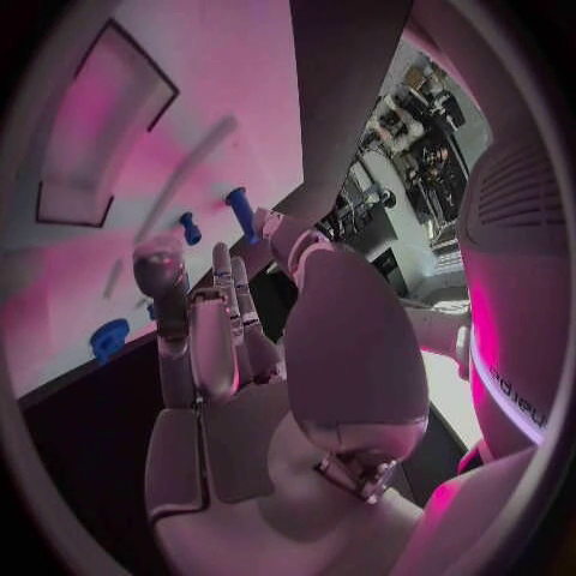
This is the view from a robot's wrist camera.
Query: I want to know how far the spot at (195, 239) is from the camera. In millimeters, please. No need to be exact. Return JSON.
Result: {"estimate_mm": 116}
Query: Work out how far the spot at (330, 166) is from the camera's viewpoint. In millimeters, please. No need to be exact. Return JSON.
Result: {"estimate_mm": 242}
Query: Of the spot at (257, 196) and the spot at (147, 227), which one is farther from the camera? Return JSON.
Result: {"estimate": "spot at (257, 196)"}
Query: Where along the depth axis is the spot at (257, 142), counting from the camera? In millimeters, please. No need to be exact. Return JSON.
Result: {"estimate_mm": 110}
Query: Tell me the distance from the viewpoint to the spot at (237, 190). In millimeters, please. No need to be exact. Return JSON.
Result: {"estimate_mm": 135}
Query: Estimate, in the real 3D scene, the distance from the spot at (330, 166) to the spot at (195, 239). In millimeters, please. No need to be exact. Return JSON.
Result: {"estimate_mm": 238}
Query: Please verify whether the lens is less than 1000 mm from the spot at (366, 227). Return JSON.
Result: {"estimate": false}
